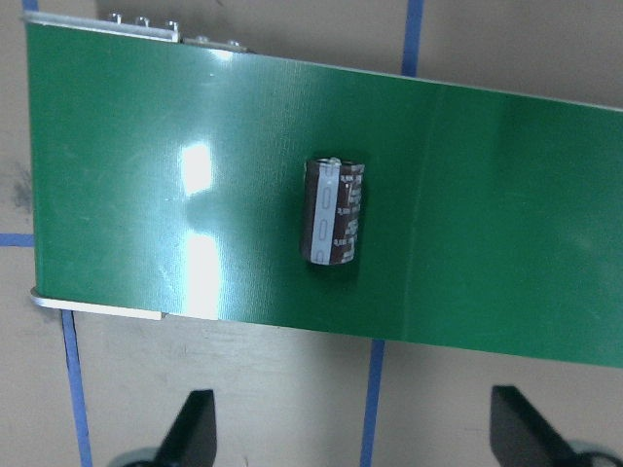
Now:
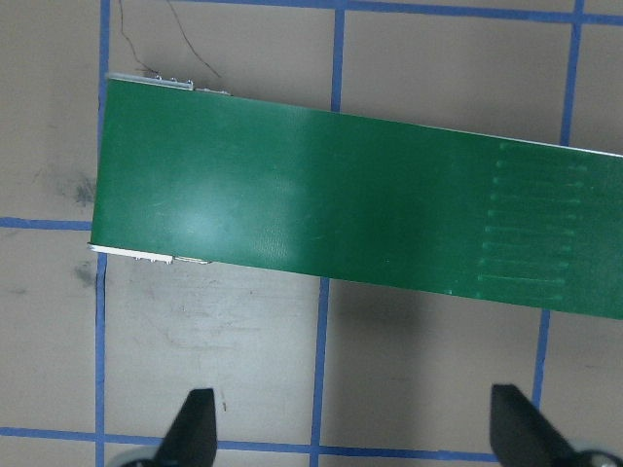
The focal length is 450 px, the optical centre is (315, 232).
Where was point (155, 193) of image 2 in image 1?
[127, 217]
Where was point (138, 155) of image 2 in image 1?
[94, 156]
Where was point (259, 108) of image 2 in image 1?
[293, 72]
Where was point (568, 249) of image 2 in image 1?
out of view
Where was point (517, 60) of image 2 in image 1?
out of view
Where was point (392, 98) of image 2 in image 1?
[498, 40]
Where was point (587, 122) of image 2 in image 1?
out of view
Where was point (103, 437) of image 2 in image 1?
out of view
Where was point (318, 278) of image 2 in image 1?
hidden
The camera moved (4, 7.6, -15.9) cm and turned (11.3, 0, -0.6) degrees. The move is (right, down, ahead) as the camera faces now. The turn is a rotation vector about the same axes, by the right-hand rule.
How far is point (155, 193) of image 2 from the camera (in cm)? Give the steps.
Same point in image 1: (127, 217)
Lens distortion: small
Without the rotation = (127, 217) rotated by (-11.3, 0, 0.6) degrees = (124, 304)
Shift in y = 304 - 193 = 111 px
Pixels from centre = 304 - 232 = 72 px
Depth = (focal length · move down - pixels from centre · move ahead) / shift = (450 · 7.6 - 72 · (-15.9)) / 111 = (3420 - (-1144.8)) / 111 = 4564.8 / 111 = 41.1 cm
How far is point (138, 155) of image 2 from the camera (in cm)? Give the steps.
Same point in image 1: (94, 156)
Lens distortion: small
Without the rotation = (94, 156) rotated by (-11.3, 0, 0.6) degrees = (97, 243)
Shift in y = 243 - 155 = 88 px
Pixels from centre = 243 - 232 = 11 px
Depth = (focal length · move down - pixels from centre · move ahead) / shift = (450 · 7.6 - 11 · (-15.9)) / 88 = (3420 - (-174.9)) / 88 = 3594.9 / 88 = 40.9 cm
